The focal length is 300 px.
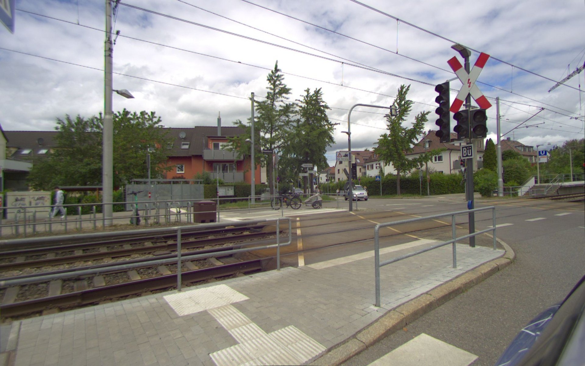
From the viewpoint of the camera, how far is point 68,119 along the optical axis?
2448cm

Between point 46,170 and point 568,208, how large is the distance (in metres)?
34.6

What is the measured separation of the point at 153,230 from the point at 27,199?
12.9m

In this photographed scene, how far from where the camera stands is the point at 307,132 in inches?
1098

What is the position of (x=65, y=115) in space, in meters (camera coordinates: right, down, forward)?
(-17.90, -4.95, 24.32)

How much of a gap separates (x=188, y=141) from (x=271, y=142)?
1932cm

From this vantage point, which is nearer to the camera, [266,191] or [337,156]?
[337,156]

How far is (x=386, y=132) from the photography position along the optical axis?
35.1 metres

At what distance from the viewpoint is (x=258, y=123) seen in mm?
27270

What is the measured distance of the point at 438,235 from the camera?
27.3 feet

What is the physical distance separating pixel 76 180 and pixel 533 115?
3746cm

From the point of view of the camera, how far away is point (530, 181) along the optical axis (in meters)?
31.2

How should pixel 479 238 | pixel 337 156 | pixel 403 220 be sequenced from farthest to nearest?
pixel 337 156
pixel 403 220
pixel 479 238

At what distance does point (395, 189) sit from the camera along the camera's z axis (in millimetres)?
41403

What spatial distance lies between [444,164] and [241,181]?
38.5 meters

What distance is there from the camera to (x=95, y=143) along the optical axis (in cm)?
2618

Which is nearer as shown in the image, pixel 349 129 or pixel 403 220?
pixel 403 220

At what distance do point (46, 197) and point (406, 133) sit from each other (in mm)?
36919

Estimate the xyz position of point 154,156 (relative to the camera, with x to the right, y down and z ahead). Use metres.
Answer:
(-12.75, -2.08, 28.85)

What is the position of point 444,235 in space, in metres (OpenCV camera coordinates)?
(4.25, 1.46, 8.21)

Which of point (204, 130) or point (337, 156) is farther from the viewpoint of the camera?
point (204, 130)

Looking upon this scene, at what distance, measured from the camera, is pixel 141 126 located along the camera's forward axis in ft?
93.3

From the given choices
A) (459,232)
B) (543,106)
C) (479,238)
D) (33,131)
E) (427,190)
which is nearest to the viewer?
(479,238)
